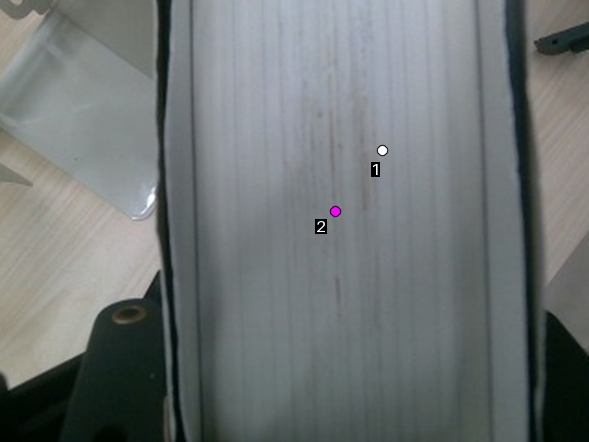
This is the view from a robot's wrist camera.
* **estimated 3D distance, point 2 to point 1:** 1 cm
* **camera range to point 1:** 6 cm
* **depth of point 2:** 6 cm
